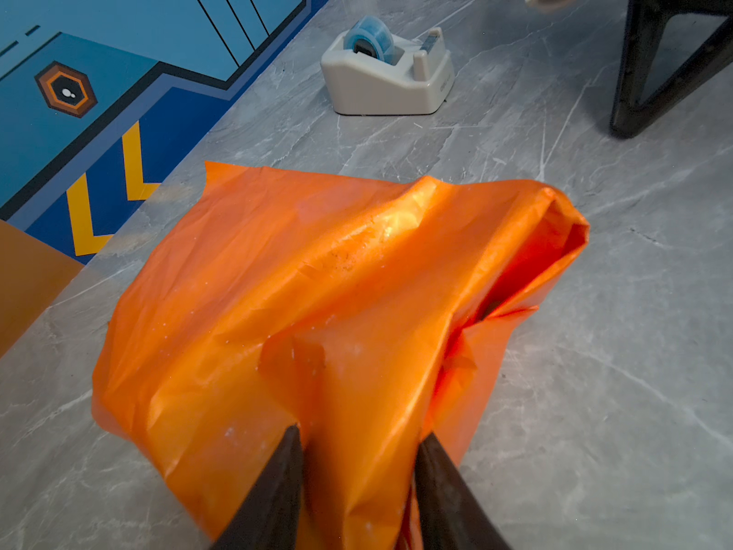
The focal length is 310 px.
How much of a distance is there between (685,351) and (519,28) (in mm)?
293

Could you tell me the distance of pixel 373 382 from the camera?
0.08m

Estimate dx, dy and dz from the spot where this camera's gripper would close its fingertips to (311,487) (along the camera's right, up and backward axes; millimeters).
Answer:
(-12, -3, 13)

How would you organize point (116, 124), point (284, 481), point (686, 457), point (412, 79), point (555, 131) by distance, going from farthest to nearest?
point (116, 124) → point (412, 79) → point (555, 131) → point (686, 457) → point (284, 481)

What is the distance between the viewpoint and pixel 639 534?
0.12 m

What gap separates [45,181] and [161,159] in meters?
0.12

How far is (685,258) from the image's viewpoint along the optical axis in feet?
0.52

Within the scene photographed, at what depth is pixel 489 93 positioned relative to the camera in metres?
0.26

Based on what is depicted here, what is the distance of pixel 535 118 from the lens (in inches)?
9.09

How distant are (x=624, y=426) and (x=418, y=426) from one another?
0.377 ft

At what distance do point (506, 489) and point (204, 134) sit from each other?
0.49 metres

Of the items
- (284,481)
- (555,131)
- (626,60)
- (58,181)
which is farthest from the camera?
(58,181)

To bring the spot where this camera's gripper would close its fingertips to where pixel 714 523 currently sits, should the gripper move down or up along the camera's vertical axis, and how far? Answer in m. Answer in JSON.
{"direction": "down", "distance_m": 0.033}

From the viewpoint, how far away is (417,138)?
26.3cm

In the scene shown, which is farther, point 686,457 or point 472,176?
point 472,176

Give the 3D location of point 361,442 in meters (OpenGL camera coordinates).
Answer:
(-0.001, -0.038, -0.075)

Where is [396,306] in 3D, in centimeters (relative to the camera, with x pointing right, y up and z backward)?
(0.9, -0.9, -9.6)

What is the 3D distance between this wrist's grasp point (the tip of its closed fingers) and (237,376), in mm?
49

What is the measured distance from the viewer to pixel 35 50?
28.8 cm

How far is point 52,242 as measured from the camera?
0.34 metres

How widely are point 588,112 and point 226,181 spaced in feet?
0.83

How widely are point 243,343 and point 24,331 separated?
40.1cm

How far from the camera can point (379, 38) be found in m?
0.26

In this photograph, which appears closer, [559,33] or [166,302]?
[166,302]

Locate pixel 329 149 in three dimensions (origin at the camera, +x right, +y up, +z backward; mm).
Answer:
(-36, 114, -297)

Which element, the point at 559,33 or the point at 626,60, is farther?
the point at 559,33

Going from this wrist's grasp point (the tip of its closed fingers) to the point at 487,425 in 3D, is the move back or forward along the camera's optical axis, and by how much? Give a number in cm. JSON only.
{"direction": "forward", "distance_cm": 5.4}
